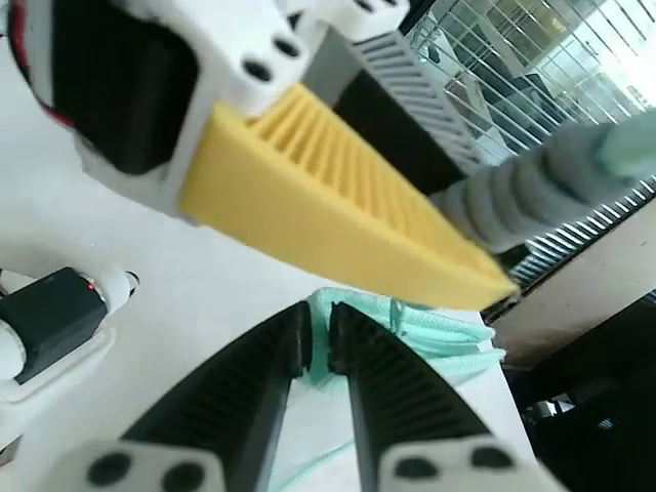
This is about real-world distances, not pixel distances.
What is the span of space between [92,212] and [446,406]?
289mm

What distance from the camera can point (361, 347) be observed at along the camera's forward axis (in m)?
0.113

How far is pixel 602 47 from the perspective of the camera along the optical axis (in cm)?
77.8

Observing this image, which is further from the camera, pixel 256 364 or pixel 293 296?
pixel 293 296

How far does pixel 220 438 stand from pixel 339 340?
4.1cm

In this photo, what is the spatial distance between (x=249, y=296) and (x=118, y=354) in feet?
0.315

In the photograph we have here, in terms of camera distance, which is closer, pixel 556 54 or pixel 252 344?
pixel 252 344

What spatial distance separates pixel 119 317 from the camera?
0.286m

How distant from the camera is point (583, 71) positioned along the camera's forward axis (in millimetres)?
807

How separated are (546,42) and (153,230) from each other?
730mm

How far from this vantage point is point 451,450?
7.7 centimetres

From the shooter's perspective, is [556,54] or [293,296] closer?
[293,296]

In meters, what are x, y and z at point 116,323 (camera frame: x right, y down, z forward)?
(-0.135, 0.047, 0.283)

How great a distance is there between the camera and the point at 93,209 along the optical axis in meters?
0.310

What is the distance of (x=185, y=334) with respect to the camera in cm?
30.1

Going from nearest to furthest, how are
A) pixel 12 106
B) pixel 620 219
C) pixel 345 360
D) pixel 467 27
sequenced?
pixel 345 360 → pixel 12 106 → pixel 467 27 → pixel 620 219

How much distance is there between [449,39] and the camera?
76.6cm

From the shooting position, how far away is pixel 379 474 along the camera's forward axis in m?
0.075

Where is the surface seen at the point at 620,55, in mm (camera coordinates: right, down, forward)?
(484, -325, 789)

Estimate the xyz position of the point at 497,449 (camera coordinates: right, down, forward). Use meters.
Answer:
(0.027, 0.034, 0.077)

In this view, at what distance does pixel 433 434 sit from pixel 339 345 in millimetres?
37

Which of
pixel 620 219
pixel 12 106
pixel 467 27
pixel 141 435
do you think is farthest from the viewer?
pixel 620 219

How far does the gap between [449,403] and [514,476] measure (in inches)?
0.91
